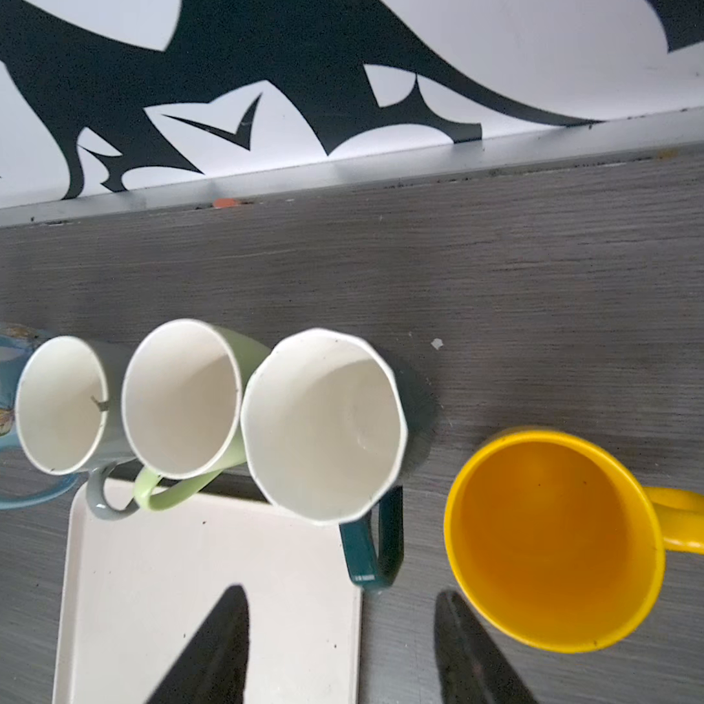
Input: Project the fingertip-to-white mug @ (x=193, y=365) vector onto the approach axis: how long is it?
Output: 0.174 m
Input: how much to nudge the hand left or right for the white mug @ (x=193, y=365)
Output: Left by 0.095 m
